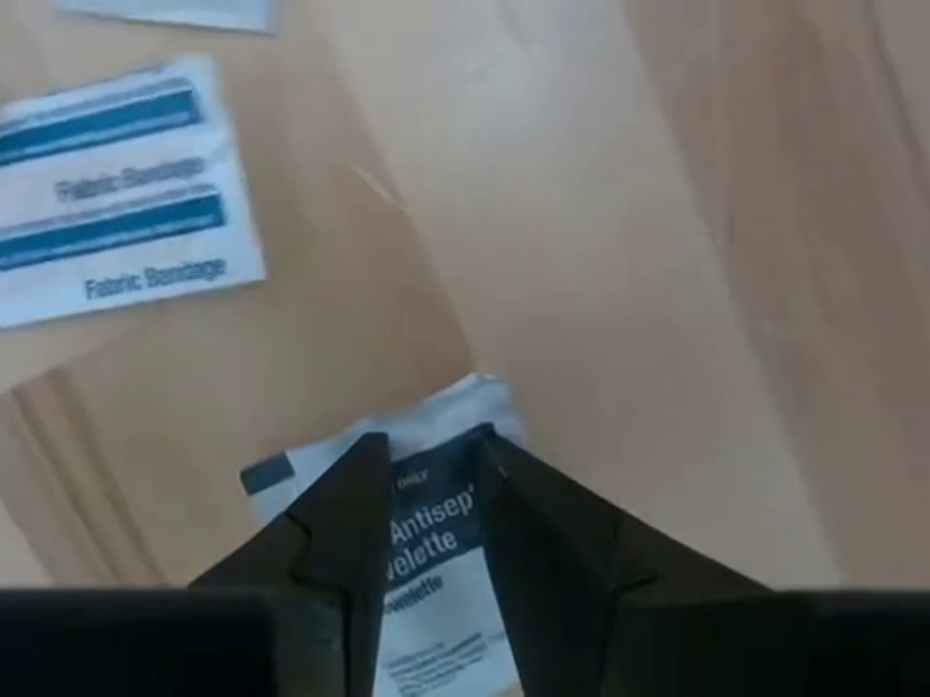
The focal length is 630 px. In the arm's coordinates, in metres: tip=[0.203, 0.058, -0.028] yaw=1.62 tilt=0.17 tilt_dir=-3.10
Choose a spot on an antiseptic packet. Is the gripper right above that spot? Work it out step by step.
Antiseptic packet: at (421, 562)
Where the gripper would land: (436, 454)
Gap right in the picture ≈ -0.004 m
Gap up in the picture ≈ -0.013 m
Picture right, in the arm's axes = (cos(yaw), sin(yaw)) = (cos(1.62), sin(1.62)) = (-0.049, 0.999)
Picture up, in the arm's axes = (-sin(yaw), cos(yaw)) = (-0.999, -0.049)
Move = gap right × picture right + gap up × picture up = -0.004 × (-0.049, 0.999) + (-0.013) × (-0.999, -0.049) = (0.013, -0.003) m
Target = tip + move = (0.203, 0.058) + (0.013, -0.003) = (0.216, 0.055) m
Distance to move = √(0.013² + (-0.003)²) = 0.013 m
Lined up (within 0.02 m)? 0.013 < 0.02, so yes
